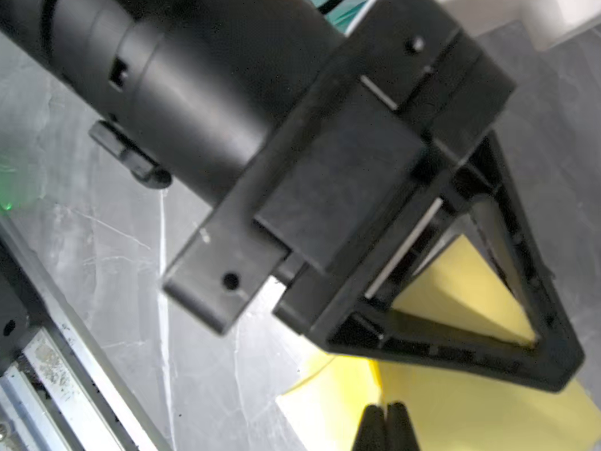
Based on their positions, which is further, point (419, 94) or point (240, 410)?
point (240, 410)

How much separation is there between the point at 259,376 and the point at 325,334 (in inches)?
6.15

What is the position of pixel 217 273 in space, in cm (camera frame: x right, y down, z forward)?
(-1.4, 0.8, 7.7)

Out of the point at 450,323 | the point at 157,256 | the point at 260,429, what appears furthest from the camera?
the point at 157,256

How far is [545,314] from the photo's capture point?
0.326ft

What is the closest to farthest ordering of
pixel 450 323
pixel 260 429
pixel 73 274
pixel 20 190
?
pixel 450 323
pixel 260 429
pixel 73 274
pixel 20 190

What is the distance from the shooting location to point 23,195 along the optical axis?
0.312 m

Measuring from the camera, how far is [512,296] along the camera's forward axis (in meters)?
0.102

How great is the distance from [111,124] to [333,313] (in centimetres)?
6.8

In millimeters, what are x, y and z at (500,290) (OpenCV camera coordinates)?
(59, 18, 104)

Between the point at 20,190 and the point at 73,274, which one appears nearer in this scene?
the point at 73,274

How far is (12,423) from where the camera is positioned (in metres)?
0.302

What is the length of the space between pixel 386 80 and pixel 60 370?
299 millimetres

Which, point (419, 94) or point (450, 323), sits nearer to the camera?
point (419, 94)

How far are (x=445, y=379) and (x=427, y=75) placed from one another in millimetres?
80

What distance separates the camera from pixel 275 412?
22.9cm

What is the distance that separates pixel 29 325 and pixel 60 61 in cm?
24.4

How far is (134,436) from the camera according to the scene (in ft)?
0.872

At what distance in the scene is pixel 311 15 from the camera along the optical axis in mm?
95

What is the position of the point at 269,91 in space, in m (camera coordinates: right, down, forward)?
(-0.006, -0.028, 0.086)

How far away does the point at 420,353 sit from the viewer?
0.327 feet

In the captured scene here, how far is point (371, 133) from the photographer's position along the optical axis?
0.071 m
